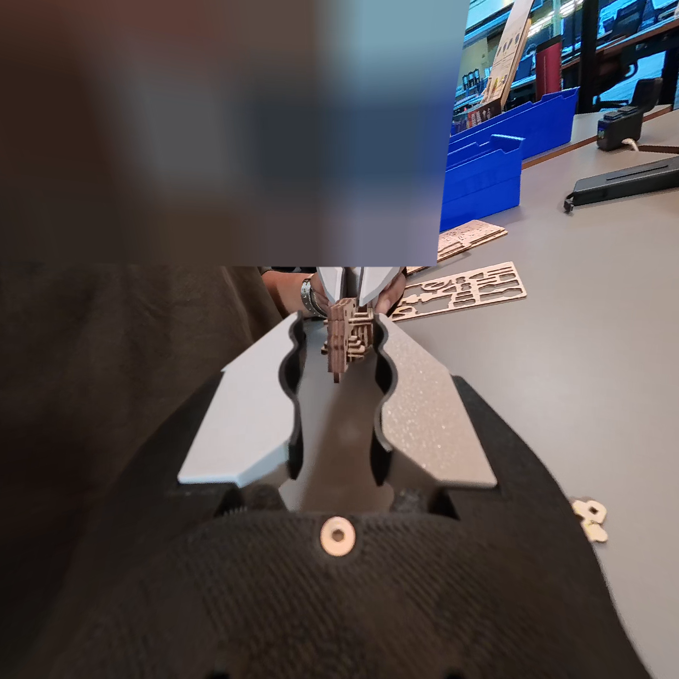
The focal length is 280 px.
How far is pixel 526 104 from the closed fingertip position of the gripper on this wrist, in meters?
1.047

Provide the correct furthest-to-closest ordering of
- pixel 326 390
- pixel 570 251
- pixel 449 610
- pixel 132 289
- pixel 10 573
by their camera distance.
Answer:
pixel 570 251, pixel 326 390, pixel 132 289, pixel 10 573, pixel 449 610

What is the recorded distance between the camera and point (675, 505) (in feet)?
0.451

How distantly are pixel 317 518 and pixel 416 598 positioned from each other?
1.9 centimetres

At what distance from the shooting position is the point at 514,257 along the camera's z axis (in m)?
0.379

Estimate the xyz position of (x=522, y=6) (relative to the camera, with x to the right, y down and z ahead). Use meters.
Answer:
(0.578, -1.049, 0.898)

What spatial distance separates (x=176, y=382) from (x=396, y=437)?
0.182 meters

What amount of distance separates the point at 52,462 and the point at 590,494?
276mm

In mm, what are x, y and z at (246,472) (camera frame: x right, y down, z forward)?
(-21, 30, 64)

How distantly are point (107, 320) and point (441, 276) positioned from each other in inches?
15.36

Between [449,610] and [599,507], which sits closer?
[449,610]

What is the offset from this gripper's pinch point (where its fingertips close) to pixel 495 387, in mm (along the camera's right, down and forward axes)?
(127, 53, 79)

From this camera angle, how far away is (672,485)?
144 mm

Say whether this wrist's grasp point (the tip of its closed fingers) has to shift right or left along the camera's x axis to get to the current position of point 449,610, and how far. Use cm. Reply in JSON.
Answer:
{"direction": "right", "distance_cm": 1.6}

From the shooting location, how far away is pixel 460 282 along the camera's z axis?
0.379 metres

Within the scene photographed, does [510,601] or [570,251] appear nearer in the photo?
[510,601]

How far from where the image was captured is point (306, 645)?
3.9 cm

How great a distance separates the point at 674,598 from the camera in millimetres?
117

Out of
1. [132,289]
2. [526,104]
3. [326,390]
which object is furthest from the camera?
[526,104]

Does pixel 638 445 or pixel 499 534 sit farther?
pixel 638 445

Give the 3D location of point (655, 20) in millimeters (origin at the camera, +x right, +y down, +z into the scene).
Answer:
(3942, -3982, 3554)

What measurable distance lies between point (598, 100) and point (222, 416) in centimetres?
446.2

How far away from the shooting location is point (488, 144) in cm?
61.8

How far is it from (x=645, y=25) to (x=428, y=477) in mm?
5931

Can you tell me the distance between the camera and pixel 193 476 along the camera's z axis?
6.3 cm

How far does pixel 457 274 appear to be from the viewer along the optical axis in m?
0.397

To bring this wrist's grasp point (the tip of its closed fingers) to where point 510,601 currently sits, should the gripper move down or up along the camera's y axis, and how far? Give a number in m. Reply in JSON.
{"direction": "down", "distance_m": 0.054}
